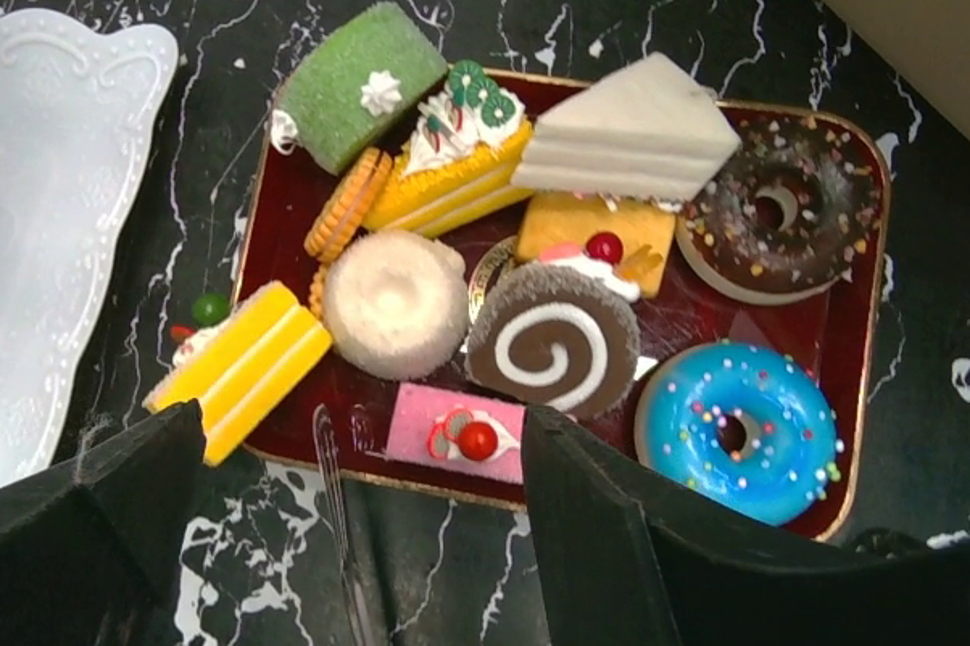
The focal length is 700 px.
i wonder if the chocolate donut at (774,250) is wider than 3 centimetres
Yes.

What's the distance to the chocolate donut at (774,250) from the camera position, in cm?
24.8

